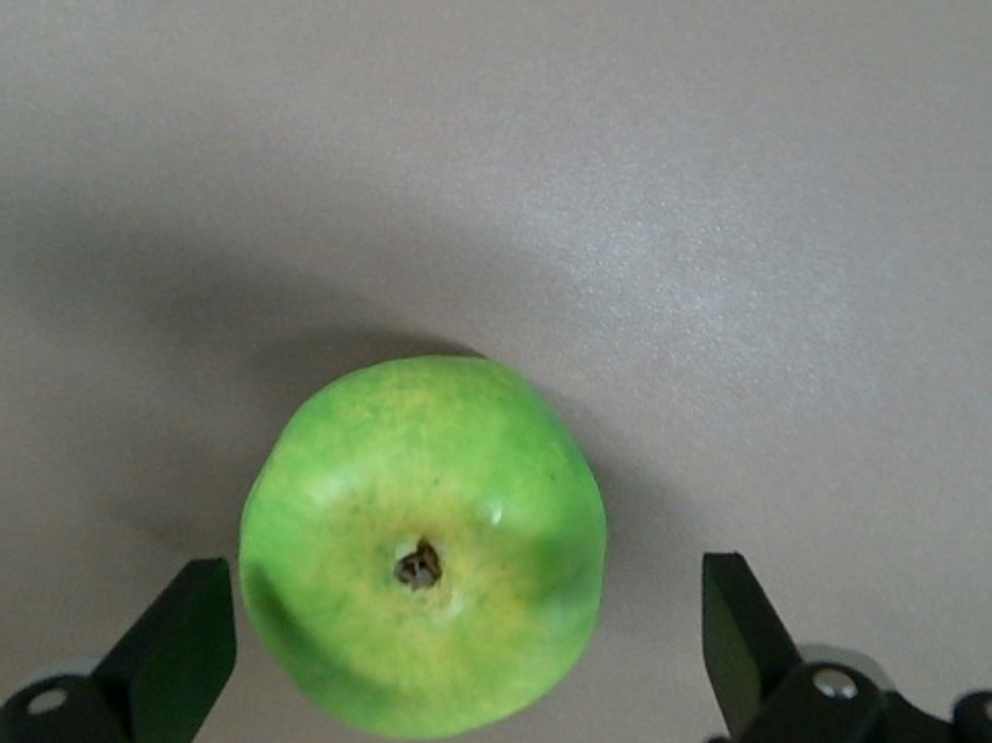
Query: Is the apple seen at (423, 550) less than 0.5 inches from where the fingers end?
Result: Nope.
